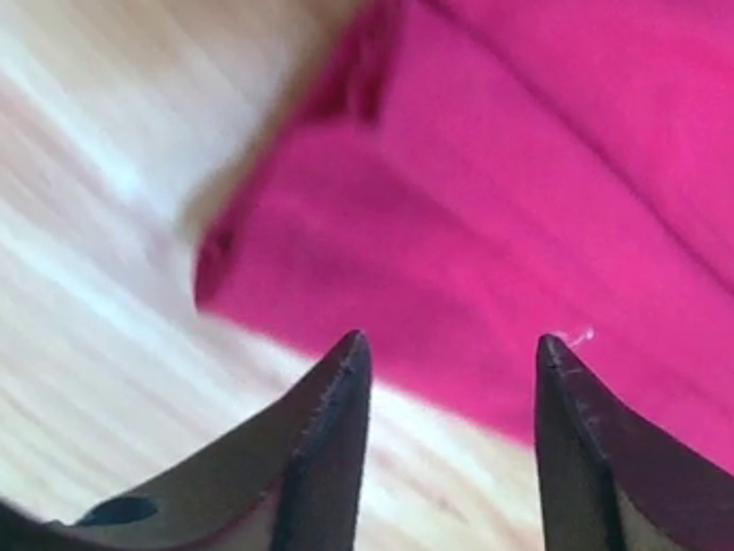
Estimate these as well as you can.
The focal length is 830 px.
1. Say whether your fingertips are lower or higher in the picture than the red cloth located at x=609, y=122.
Lower
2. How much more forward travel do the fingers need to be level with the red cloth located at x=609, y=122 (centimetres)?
11.1 centimetres
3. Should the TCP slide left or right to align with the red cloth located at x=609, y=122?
Right
